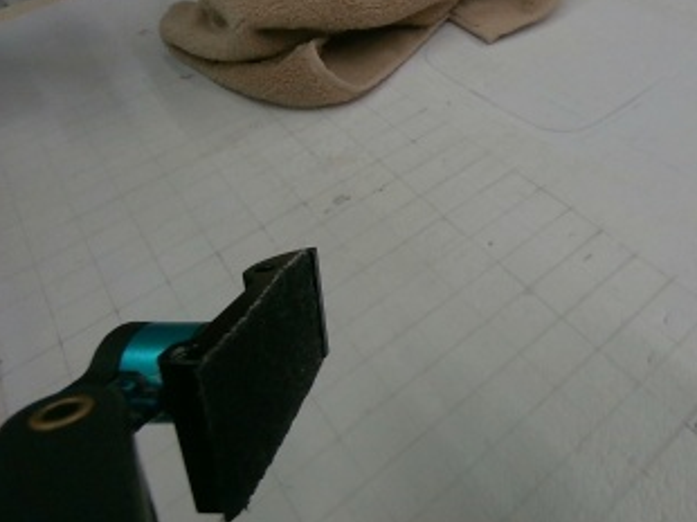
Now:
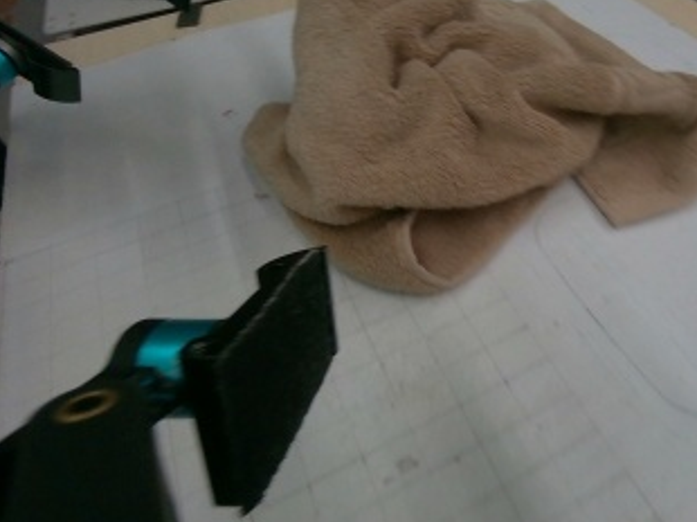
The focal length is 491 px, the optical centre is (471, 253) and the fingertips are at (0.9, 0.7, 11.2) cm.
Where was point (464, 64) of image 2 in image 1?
out of view
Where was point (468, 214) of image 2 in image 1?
[365, 46]
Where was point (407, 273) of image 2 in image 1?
[320, 82]
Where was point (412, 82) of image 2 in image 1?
out of view
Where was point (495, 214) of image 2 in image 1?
[389, 46]
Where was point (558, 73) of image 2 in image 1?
out of view
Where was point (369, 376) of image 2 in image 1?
[301, 159]
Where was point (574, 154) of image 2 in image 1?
out of view
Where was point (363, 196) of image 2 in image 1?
[269, 14]
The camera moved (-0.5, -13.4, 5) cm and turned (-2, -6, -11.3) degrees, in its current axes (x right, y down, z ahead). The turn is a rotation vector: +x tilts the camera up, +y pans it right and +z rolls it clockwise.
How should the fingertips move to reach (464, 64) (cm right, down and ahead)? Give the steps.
Same point in image 1: out of view, so can't triangulate
Depth by eye ~ 26.4 cm
Right of the camera = (x - centre x) * depth / focal length = (464 - 471) * 26.4 / 491 = -0.4 cm
Down from the camera = (y - centre y) * depth / focal length = (64 - 253) * 26.4 / 491 = -10.2 cm
From the fingertips = (right, down, depth) - fingertips = (-0.4, -10.2, 26.4) - (0.9, 0.7, 11.2) = (-1.3, -10.9, 15.2) cm
If I closed now, would that point be between the fingertips? no
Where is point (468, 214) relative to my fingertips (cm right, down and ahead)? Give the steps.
Same point in image 1: (365, 46)
Lens distortion: small
Without the rotation = (365, 46) rotated by (2, 6, 11.3) degrees = (460, 16)
Parallax in y = 16 - 214 = -198 px
Pixels from centre = 16 - 253 = -237 px
Depth = (focal length * move down - pixels from centre * move ahead) / parallax = (491 * (-13.4) - (-237) * 5) / (-198) = (-6579.4 - (-1185)) / (-198) = -5394.4 / (-198) = 27.2 cm
Right of the camera = (x - centre x) * depth / focal length = (468 - 471) * 27.2 / 491 = -0.2 cm
Down from the camera = (y - centre y) * depth / focal length = (214 - 253) * 27.2 / 491 = -2.2 cm
From the fingertips = (right, down, depth) - fingertips = (-0.2, -2.2, 27.2) - (0.9, 0.7, 11.2) = (-1.1, -2.9, 16.0) cm
If I closed now, would that point be between the fingertips? no
